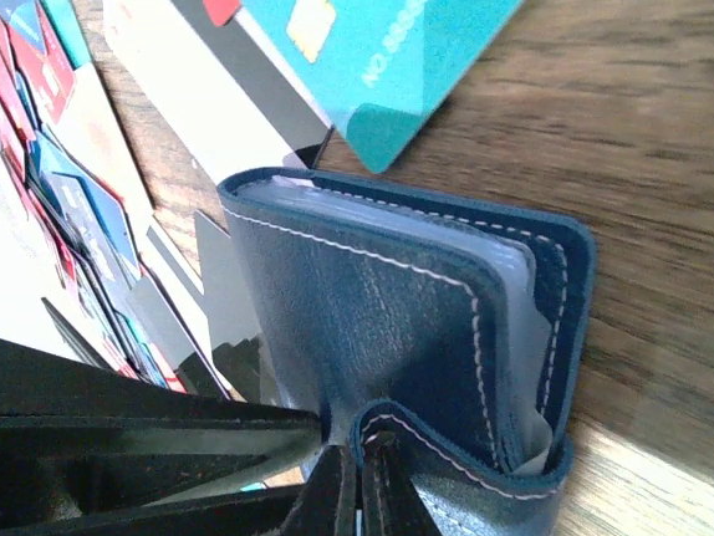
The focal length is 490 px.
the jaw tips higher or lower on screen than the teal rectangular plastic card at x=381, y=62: lower
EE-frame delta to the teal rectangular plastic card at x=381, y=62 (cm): right by 0.3, up by 7.3, forward by 1.5
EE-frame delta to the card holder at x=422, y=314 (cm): right by 0.9, up by 3.9, back by 0.7
